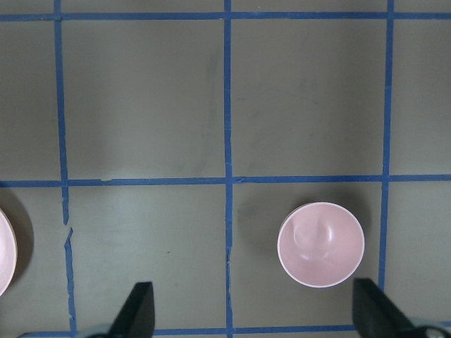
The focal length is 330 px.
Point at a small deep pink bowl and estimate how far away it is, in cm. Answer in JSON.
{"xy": [321, 239], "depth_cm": 49.5}
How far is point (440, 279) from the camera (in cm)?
50.9
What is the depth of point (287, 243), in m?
0.484
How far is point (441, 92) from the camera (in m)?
0.480
